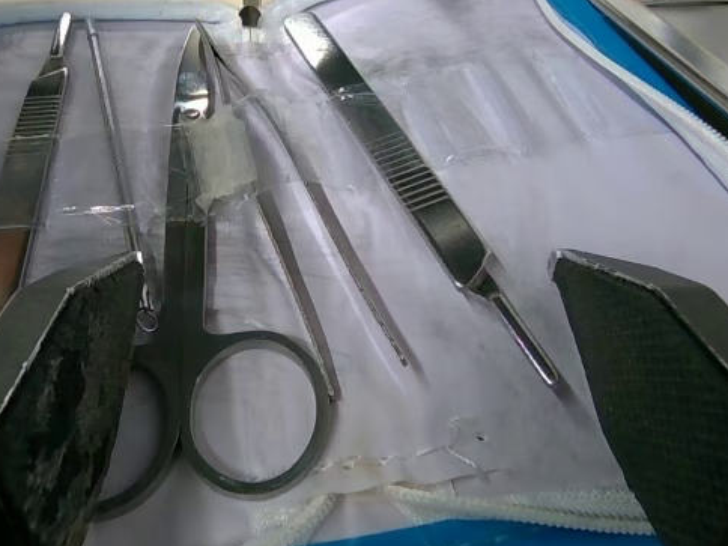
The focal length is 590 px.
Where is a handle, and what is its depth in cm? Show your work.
Location: (518, 328)
Edge pixels: (494, 294), (557, 385)
Size in the image = √((557 − 494)² + (385 − 294)²) = 111 px
True size ≈ 1.7 cm
Distance from the camera = focal length × true size ÷ size in the image = 590 × 1.7 ÷ 111 = 9.0 cm
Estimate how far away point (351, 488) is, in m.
0.079
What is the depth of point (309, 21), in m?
0.155
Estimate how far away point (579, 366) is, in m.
0.090
